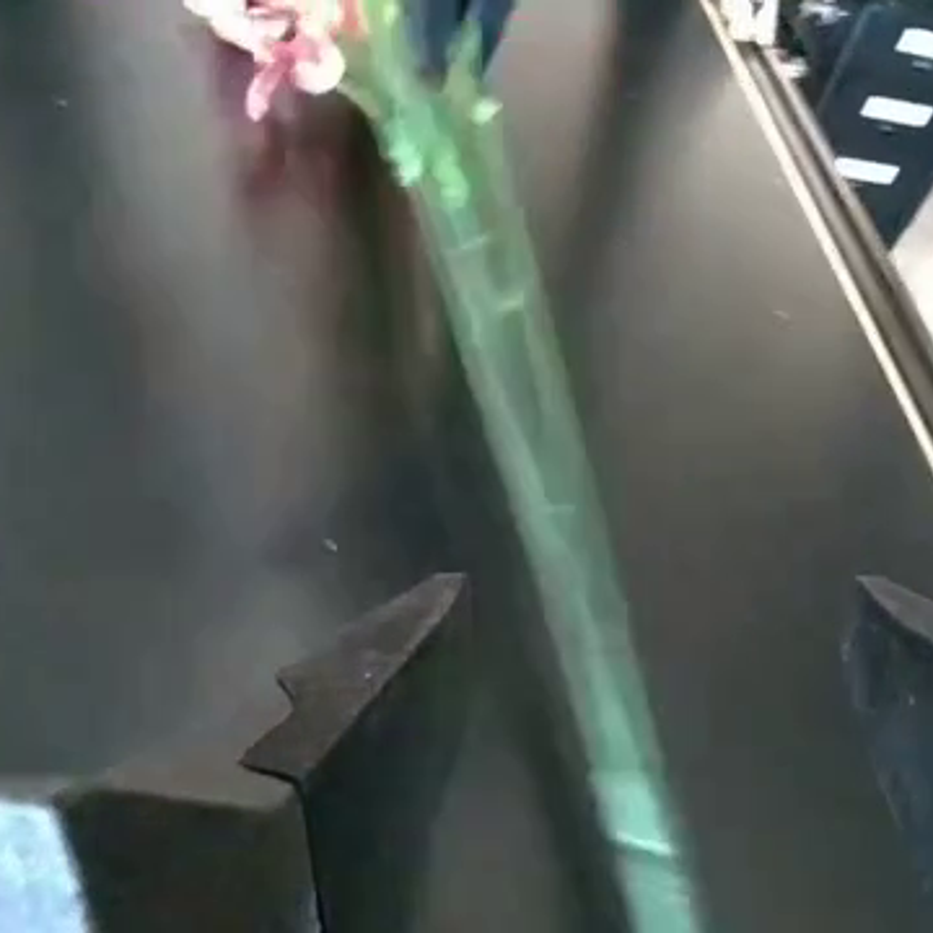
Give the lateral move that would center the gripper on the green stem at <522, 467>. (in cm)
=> Approximately 2.6 centimeters to the left.
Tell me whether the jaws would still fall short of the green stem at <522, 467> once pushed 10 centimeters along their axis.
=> No
